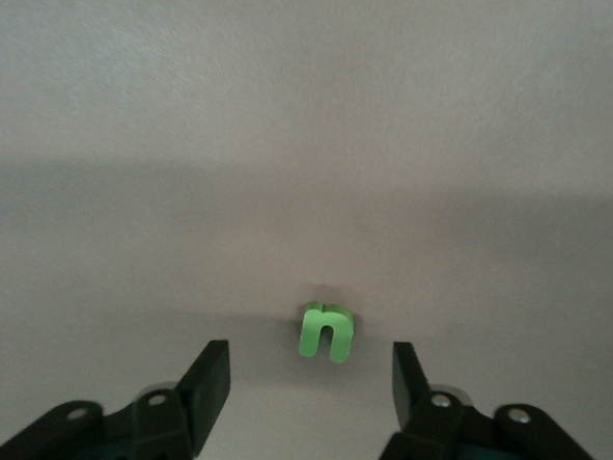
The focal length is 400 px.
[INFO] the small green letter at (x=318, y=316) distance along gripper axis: 14 mm
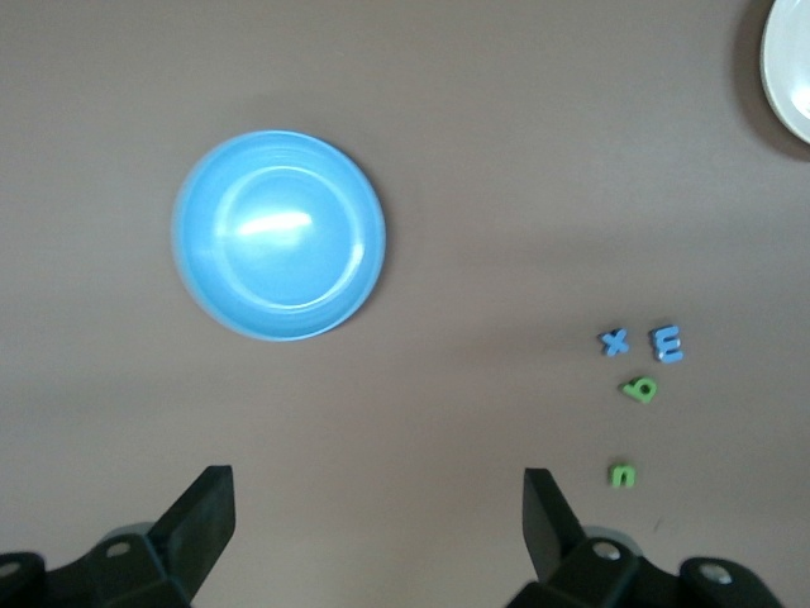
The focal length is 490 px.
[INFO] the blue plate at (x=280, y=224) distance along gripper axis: 331 mm
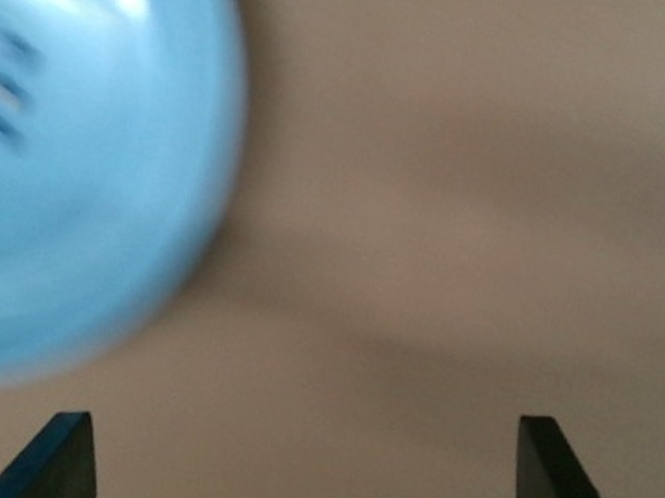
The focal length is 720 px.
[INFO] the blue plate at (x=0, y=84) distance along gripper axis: 73 mm
